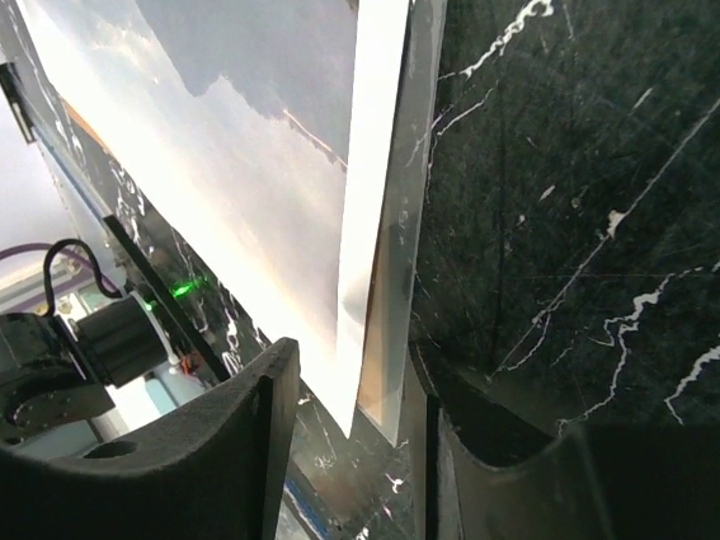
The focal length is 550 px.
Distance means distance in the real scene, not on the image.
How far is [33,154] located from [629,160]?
2.268 feet

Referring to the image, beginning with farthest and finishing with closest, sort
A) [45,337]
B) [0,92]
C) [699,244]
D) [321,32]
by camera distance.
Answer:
[0,92]
[45,337]
[321,32]
[699,244]

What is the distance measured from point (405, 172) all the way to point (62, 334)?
382 mm

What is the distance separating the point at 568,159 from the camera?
0.086 m

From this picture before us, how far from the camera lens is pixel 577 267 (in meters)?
0.095

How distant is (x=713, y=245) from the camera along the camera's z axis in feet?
0.242

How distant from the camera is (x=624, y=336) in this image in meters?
0.093

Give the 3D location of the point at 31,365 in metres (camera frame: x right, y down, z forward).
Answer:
(-0.220, 0.064, 0.371)

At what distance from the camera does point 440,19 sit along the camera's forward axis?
0.301 ft

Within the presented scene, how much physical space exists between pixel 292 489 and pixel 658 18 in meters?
0.394

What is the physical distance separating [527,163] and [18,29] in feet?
1.394

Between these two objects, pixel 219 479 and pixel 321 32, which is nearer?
pixel 219 479

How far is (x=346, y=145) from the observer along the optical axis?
12.7cm

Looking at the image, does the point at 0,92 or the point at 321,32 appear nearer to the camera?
the point at 321,32

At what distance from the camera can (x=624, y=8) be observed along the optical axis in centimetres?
6.9

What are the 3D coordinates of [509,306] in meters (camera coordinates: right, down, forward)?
(0.031, 0.008, 0.113)

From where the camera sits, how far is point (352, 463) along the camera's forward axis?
0.252 meters

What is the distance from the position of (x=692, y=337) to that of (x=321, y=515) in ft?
1.076

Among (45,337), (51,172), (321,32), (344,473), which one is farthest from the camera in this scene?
(51,172)

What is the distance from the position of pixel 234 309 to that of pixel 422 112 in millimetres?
204

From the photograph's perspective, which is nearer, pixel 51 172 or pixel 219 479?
pixel 219 479

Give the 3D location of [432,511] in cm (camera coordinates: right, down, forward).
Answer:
(1.3, 4.3, 9.5)

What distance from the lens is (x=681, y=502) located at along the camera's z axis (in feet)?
0.098
